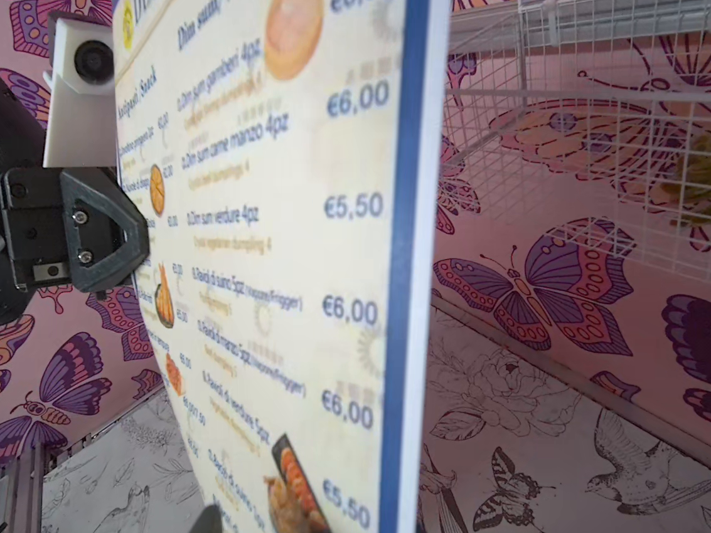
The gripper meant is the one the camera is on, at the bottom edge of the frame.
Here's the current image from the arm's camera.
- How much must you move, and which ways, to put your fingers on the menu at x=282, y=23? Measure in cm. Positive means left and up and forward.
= (0.5, 9.4, 3.0)
